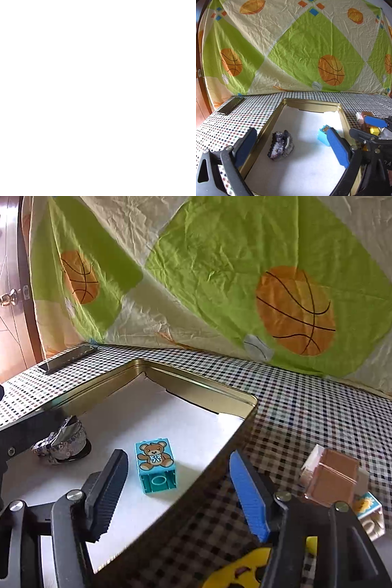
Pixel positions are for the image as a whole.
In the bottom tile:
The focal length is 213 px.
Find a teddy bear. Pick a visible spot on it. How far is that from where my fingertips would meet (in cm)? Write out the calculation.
Where the fingertips would meet: at (179, 457), depth ≈ 12.9 cm
Teddy bear: at (156, 466), depth ≈ 16.6 cm
Ahead = object depth - fingertip depth = 16.6 - 12.9 = 3.7 cm
Right of the fingertips ≈ -1.9 cm
Down from the fingertips ≈ 1.9 cm
Straight-line distance = sqrt(ahead^2 + right^2 + down^2) = sqrt(3.7^2 + (-1.9)^2 + 1.9^2) = 4.6 cm
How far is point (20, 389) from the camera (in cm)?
36.2
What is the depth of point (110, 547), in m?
0.130
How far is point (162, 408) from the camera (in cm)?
28.3
